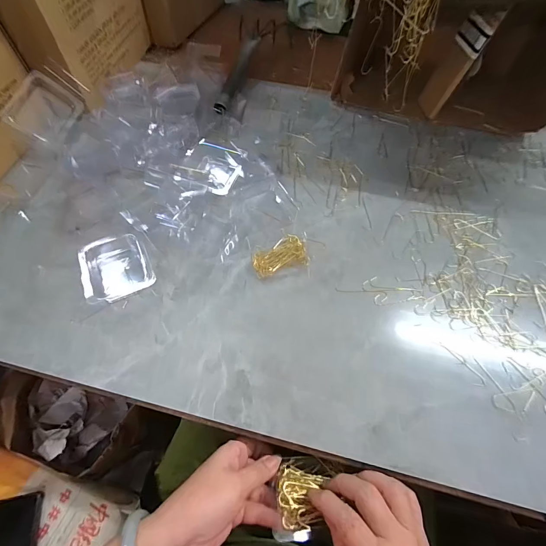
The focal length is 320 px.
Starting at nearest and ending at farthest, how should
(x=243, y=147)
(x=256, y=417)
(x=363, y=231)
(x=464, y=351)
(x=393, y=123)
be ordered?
(x=256, y=417)
(x=464, y=351)
(x=363, y=231)
(x=243, y=147)
(x=393, y=123)

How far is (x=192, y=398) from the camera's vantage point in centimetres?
32.7

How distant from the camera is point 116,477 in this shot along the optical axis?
2.122ft

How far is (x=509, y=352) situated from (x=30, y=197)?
653mm

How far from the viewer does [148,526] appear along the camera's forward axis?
0.253 m

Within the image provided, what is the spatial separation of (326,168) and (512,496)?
44.5 centimetres

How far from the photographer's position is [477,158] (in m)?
0.533

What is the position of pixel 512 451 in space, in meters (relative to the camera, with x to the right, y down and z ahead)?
(0.232, 0.172, 0.310)

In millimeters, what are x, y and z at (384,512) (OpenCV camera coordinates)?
(91, 196, 264)

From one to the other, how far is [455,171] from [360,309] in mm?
309

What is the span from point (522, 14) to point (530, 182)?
386mm

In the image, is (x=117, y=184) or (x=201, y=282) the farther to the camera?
(x=117, y=184)

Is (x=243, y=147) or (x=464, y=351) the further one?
(x=243, y=147)

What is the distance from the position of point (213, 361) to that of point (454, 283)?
30.7 cm

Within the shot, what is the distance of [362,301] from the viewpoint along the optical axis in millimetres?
388

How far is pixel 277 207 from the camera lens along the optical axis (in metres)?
0.464

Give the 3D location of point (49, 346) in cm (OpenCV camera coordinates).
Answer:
(-24.7, 8.2, 35.6)

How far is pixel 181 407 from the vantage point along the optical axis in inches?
12.70

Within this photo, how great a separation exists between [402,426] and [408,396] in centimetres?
3.1

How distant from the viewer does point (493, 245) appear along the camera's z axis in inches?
17.14

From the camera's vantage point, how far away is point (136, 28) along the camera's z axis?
25.46 inches

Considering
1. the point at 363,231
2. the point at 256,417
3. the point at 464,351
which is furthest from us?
the point at 363,231

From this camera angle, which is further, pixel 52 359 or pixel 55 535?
pixel 55 535
